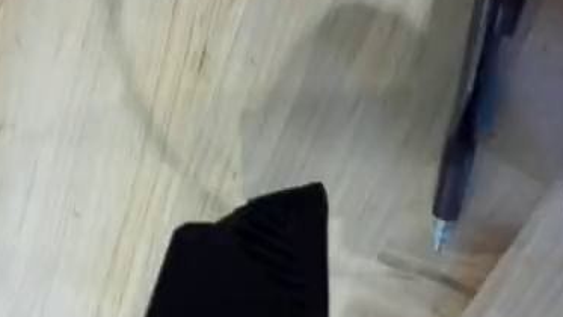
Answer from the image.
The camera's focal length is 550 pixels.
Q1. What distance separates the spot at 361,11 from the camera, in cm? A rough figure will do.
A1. 20

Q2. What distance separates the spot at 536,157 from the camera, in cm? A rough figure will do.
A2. 20

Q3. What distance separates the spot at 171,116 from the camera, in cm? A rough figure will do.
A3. 23

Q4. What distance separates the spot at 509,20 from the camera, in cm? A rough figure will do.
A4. 18

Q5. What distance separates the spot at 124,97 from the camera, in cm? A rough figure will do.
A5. 24

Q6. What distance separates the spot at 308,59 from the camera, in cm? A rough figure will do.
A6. 21

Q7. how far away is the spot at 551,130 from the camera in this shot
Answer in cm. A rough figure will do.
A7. 20

